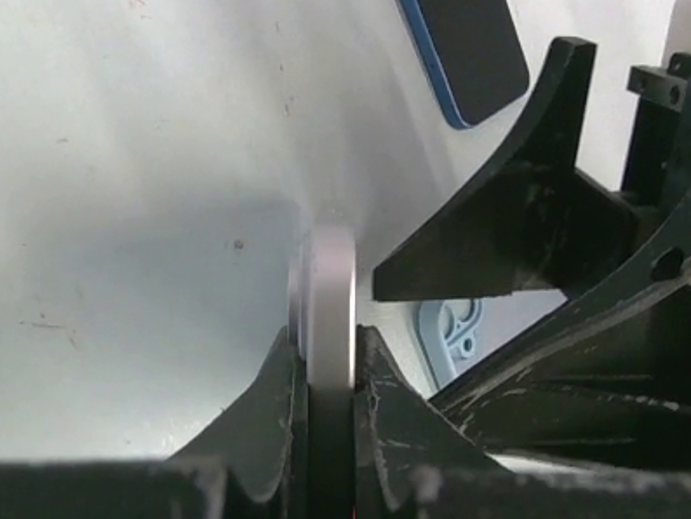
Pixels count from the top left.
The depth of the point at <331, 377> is 10.6cm.
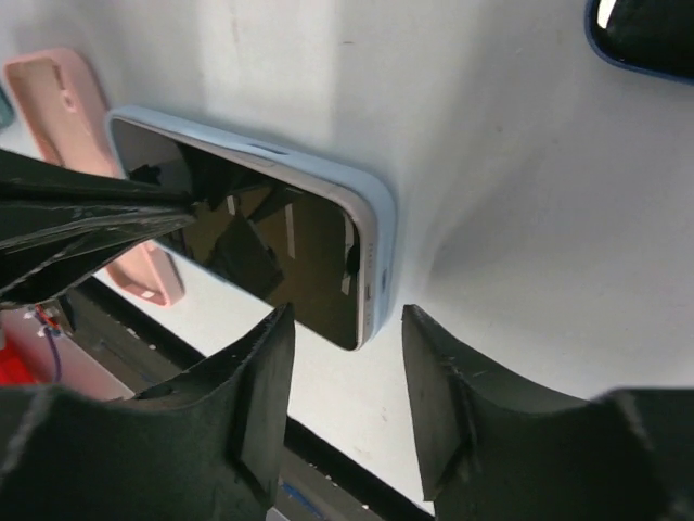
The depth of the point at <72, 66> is 19.9cm.
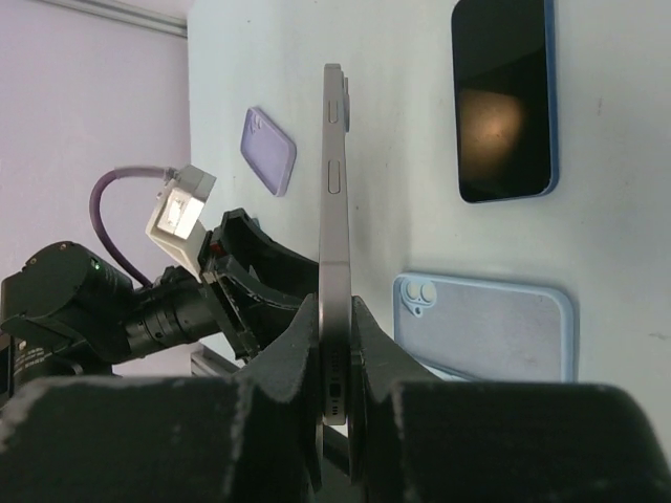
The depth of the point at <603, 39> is 22.4cm.
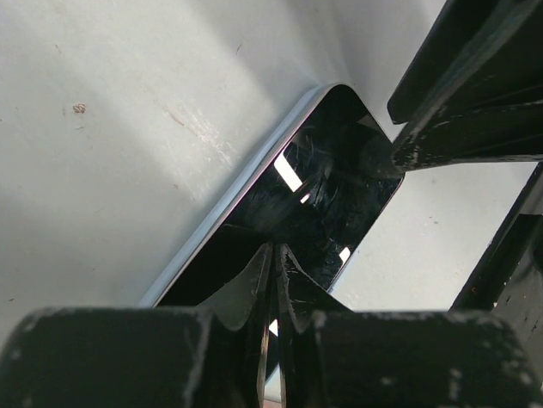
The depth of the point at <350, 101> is 17.0cm.
